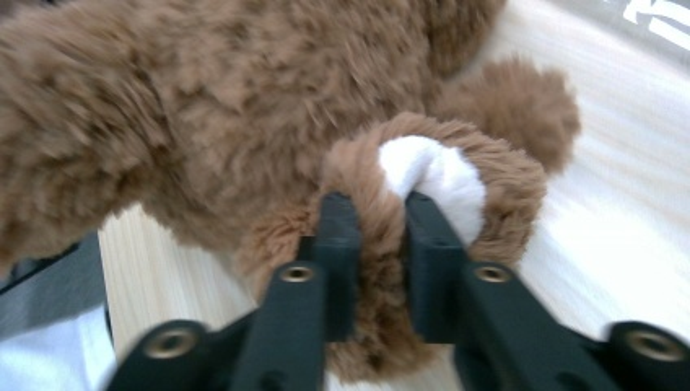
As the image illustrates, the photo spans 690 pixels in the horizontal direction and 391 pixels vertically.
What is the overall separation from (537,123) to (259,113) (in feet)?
0.35

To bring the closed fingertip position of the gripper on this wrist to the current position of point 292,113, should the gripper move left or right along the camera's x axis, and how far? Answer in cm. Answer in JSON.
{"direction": "left", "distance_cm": 2.6}

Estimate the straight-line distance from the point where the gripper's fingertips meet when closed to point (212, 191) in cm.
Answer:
5.2

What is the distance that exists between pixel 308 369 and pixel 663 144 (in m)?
0.21

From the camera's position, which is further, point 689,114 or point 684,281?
point 689,114

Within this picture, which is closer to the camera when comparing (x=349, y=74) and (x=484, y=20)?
(x=349, y=74)

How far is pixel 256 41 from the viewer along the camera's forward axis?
0.10 meters

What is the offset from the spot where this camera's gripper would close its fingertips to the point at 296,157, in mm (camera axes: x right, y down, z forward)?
(-25, -19, 7)

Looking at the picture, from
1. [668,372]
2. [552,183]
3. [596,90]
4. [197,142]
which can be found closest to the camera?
[668,372]

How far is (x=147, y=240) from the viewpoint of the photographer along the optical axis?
0.706ft

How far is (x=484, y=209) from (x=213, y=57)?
89 millimetres

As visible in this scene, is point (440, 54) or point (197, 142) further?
point (440, 54)

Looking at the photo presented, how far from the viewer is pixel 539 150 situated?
137 mm

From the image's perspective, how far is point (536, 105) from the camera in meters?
0.15

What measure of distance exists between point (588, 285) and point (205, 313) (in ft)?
0.57

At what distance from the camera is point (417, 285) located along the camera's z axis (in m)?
0.07

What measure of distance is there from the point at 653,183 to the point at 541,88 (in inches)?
2.75

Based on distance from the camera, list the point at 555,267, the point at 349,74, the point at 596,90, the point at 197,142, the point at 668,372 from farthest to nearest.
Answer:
the point at 596,90, the point at 555,267, the point at 349,74, the point at 197,142, the point at 668,372

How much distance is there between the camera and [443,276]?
7.2 cm

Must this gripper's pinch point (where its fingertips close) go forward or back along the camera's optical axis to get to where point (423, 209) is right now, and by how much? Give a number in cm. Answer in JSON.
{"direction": "back", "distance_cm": 2.4}

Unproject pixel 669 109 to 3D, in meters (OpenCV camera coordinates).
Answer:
(0.166, -0.043, 0.179)

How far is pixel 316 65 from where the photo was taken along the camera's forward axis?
0.12 meters

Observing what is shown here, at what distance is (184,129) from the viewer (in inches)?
4.09

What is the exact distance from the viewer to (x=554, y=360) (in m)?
0.05

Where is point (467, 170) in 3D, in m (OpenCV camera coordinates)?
(0.037, -0.007, 0.105)

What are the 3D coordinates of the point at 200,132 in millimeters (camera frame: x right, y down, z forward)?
(-42, -18, 104)

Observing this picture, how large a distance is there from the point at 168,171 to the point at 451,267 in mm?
91
